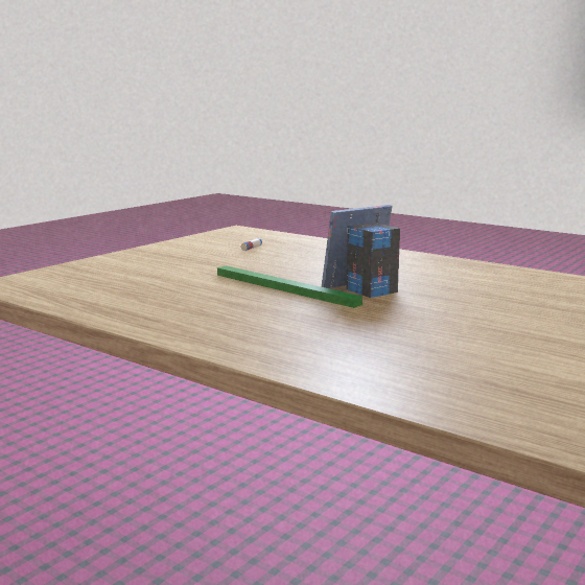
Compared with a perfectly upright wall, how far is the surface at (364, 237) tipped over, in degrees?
0 deg
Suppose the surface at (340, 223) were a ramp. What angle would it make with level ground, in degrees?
79 deg
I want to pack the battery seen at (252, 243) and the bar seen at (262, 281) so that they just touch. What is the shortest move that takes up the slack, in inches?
6.4 inches
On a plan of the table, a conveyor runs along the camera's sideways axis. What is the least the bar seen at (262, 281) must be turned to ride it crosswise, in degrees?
48 deg
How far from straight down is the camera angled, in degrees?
74 deg
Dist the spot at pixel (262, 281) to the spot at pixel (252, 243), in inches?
10.1 inches
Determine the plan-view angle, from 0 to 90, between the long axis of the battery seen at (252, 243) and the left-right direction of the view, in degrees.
60 deg
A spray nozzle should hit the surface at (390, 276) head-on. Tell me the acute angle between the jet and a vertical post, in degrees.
90 deg
